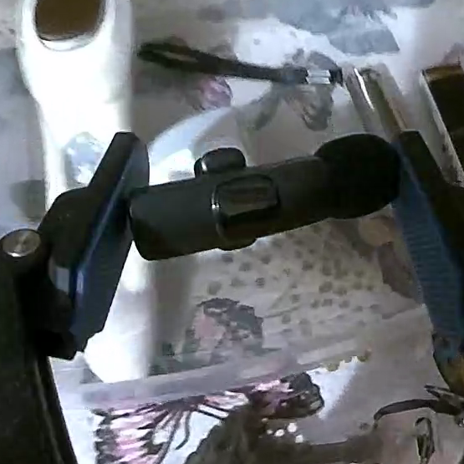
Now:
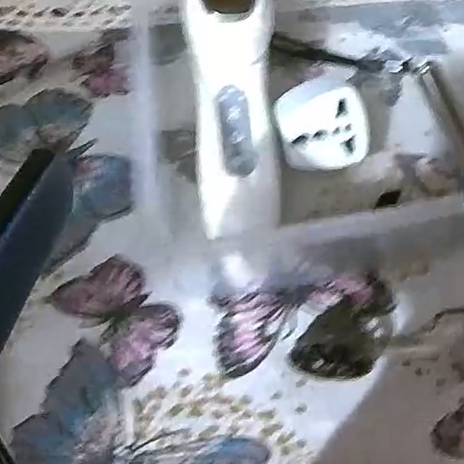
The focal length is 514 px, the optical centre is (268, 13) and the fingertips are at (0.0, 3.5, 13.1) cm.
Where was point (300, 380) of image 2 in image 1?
out of view
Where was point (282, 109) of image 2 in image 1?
[157, 157]
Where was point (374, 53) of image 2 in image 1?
[296, 57]
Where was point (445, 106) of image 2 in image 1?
[390, 126]
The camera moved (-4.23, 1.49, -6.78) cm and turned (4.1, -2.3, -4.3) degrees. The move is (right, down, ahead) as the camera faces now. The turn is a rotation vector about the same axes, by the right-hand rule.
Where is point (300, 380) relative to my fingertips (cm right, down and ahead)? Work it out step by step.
Match in image 1: out of view, so can't triangulate
Depth ≈ 16.6 cm
Right of the camera ≈ 1.3 cm
Down from the camera ≈ 14.6 cm
Offset = (right, down, depth) − fingertips = (1.3, 14.6, 16.6) − (0.0, 3.5, 13.1) = (1.3, 11.1, 3.5) cm
Is that point where the fingertips would close? no
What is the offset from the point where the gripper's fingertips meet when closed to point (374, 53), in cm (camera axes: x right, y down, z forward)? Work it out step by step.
Match in image 1: (296, 57)
Lens distortion: small
Without the rotation = (296, 57) rotated by (-4.1, 2.3, 4.3) degrees = (312, 97)
Parallax in x = 312 − 374 = -62 px
Pixels from centre = 312 − 268 = 44 px
Depth = (focal length × move right − pixels from centre × move ahead) ÷ parallax = (514 × (-4.23) − 44 × (-6.78)) ÷ (-62) = (-2174.22 − (-298.32)) ÷ (-62) = -1875.9 ÷ (-62) = 30.3 cm
Right of the camera = (x − centre x) × depth ÷ focal length = (374 − 268) × 30.3 ÷ 514 = 6.2 cm
Down from the camera = (y − centre y) × depth ÷ focal length = (53 − 13) × 30.3 ÷ 514 = 2.4 cm
Offset = (right, down, depth) − fingertips = (6.2, 2.4, 30.3) − (0.0, 3.5, 13.1) = (6.2, -1.1, 17.2) cm
Is that point where the fingertips would close? no
